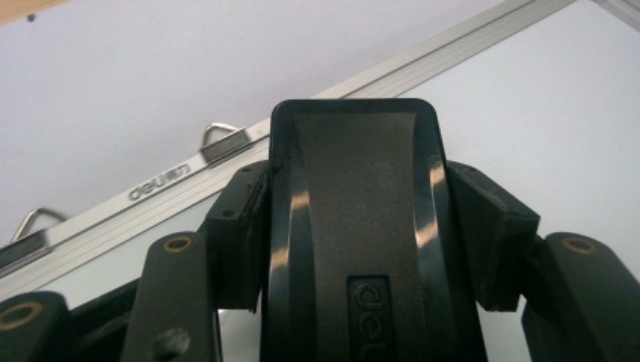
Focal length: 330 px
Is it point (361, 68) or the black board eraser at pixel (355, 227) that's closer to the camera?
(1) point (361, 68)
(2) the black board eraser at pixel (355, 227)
2

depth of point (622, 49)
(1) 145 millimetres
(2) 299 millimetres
1

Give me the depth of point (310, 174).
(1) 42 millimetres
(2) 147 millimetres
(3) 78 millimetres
3

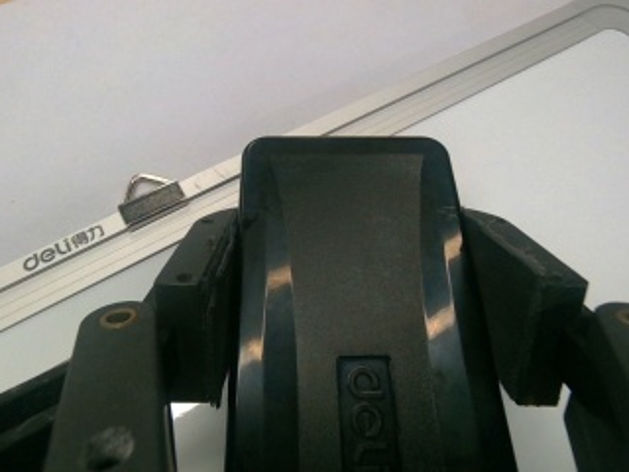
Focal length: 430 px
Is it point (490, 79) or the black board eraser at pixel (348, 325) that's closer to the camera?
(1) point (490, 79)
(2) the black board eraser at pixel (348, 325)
2

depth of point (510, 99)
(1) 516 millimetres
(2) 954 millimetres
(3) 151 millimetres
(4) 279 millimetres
3

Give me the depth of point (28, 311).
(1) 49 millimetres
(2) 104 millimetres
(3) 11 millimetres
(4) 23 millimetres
2

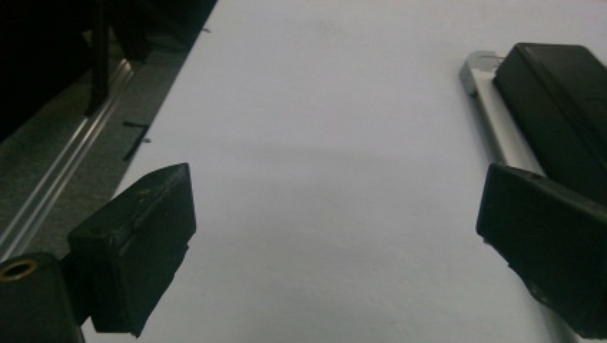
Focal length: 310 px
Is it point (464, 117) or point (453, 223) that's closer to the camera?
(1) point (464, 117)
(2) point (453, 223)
2

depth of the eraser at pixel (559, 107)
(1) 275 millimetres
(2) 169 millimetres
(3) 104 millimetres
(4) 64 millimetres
2

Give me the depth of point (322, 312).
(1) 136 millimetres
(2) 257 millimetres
1

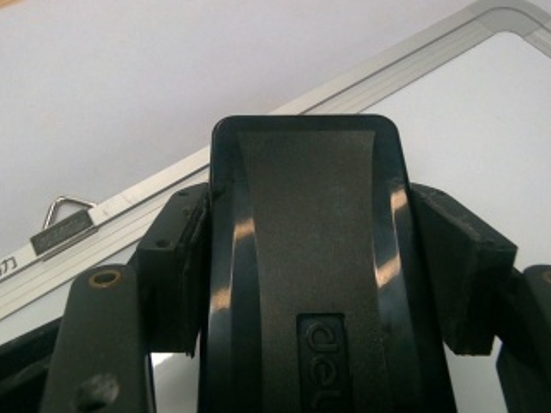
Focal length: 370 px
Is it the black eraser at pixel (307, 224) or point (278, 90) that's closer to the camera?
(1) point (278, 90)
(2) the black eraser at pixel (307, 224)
2

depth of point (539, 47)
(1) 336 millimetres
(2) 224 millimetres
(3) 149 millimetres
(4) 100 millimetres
3

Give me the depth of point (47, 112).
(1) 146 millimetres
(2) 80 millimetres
1

